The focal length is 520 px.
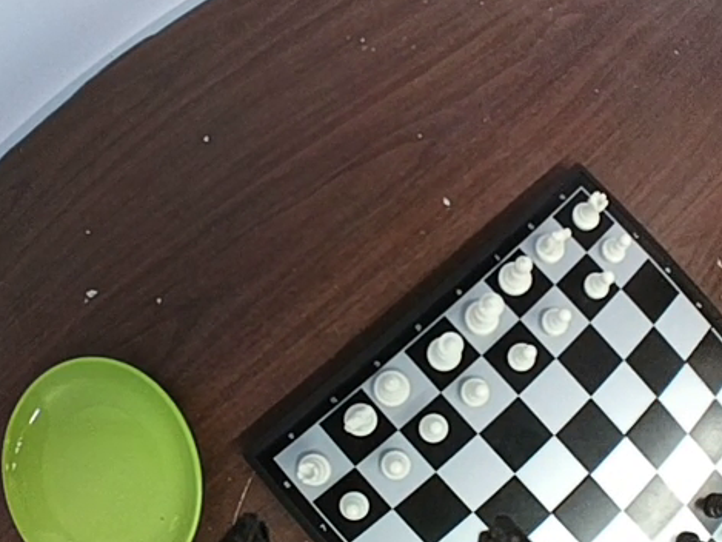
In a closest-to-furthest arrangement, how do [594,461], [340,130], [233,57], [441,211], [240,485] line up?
[594,461] < [240,485] < [441,211] < [340,130] < [233,57]

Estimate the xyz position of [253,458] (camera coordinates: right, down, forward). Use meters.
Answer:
(-0.061, 0.106, 0.278)

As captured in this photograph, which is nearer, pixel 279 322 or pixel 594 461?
pixel 594 461

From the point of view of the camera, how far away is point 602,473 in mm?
261

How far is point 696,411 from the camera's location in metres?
0.267

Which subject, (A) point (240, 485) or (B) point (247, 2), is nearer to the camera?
(A) point (240, 485)

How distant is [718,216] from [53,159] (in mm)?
522

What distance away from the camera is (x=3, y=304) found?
33.2 centimetres

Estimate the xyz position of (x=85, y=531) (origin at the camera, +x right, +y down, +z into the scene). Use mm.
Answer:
(-179, 168, 275)

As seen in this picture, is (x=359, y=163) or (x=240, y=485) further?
(x=359, y=163)

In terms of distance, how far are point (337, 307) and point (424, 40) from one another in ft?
0.727

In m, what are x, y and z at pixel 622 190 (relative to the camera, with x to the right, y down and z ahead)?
(0.184, -0.057, 0.332)

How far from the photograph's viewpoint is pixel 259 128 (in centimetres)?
36.2

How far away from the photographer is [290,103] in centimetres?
36.7

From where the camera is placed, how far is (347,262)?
1.072 ft

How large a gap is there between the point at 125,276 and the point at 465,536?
272mm

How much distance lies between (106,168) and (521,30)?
347mm

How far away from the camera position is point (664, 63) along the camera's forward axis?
0.365 m

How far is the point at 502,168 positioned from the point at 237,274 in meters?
0.191

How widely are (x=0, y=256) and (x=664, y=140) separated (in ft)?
1.723

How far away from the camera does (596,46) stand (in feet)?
1.221

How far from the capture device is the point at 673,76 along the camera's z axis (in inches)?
14.24

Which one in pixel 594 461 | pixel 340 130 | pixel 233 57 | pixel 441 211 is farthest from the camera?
pixel 233 57
